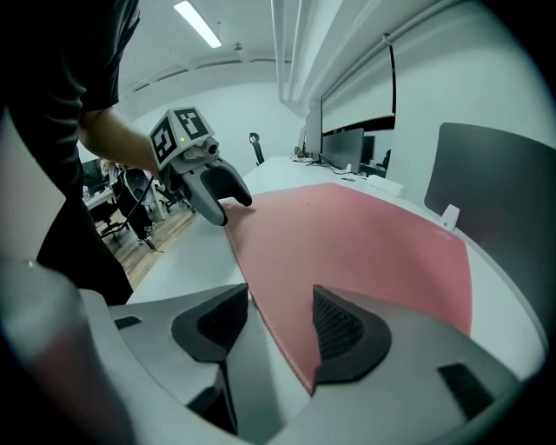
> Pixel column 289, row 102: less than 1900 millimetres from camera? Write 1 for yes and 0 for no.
0
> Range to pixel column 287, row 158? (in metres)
Pixel column 287, row 158 sits about 1.707 metres away.
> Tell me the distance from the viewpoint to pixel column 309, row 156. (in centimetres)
It's roughly 154.5 centimetres from the lens.
